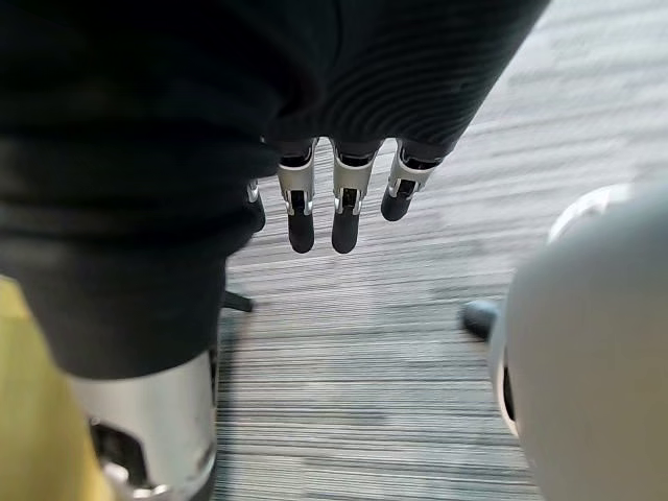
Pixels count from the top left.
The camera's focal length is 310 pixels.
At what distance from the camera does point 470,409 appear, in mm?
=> approximately 504 mm
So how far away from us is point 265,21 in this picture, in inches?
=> approximately 1.7 in
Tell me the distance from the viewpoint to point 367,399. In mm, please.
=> approximately 561 mm
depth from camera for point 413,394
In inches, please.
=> approximately 21.2 in
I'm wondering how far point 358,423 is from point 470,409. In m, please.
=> approximately 0.186 m
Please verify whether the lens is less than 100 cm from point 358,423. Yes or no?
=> yes
